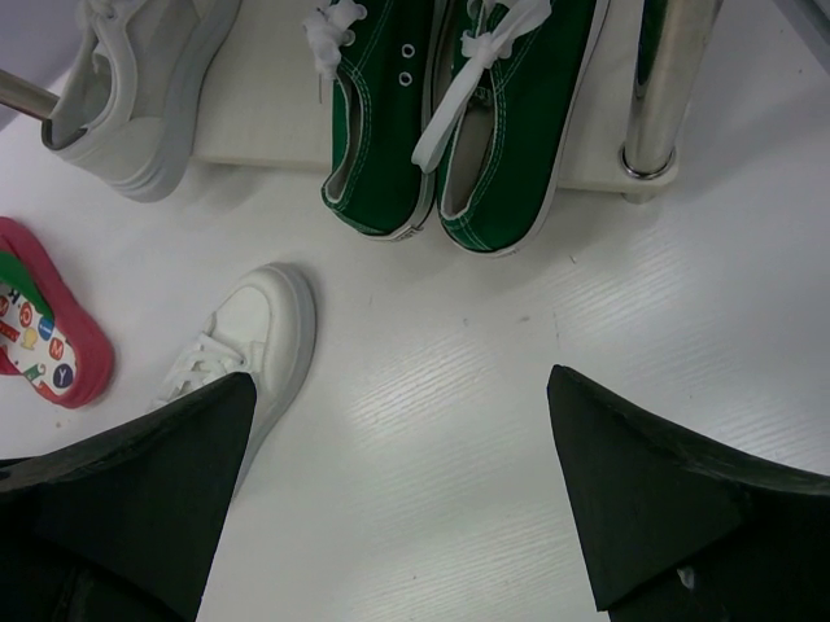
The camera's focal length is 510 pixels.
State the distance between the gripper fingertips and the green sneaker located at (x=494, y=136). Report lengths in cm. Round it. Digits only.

18

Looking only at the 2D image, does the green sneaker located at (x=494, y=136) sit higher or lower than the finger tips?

higher

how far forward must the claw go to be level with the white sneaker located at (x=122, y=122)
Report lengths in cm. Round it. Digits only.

25

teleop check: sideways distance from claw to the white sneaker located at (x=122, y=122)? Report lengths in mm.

left by 201

